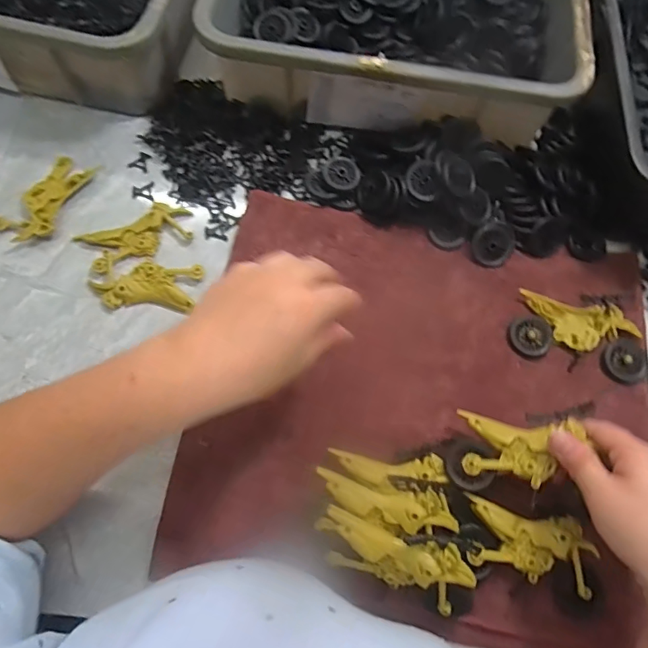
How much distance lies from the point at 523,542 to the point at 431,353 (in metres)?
0.160

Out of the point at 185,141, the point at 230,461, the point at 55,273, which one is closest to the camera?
the point at 230,461

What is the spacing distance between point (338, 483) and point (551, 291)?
26.6 centimetres

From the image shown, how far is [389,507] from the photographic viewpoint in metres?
0.348

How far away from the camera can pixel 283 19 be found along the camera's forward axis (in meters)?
0.501

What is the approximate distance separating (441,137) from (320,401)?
0.270 meters

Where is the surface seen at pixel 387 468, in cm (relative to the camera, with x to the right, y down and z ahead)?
(5.0, 11.3, 37.8)

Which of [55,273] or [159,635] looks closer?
[159,635]

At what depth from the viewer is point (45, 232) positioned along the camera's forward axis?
1.469ft

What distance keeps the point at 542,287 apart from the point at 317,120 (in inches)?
10.93

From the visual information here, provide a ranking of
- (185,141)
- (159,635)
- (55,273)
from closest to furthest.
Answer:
1. (159,635)
2. (55,273)
3. (185,141)

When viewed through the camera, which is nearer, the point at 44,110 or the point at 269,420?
the point at 269,420

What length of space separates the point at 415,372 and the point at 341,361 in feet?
0.210

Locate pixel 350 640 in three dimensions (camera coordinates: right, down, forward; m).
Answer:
(0.015, 0.179, 0.273)

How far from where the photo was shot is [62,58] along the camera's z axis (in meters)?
0.447

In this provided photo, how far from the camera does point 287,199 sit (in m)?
0.476

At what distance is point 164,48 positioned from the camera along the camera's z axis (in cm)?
47.4

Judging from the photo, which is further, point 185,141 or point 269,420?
point 185,141

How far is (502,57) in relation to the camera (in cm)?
50.2

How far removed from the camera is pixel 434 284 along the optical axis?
449mm

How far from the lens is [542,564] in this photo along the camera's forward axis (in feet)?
1.177

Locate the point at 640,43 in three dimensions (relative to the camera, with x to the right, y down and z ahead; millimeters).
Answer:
(365, -323, 557)

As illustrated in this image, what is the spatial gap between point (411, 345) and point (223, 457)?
7.21 inches
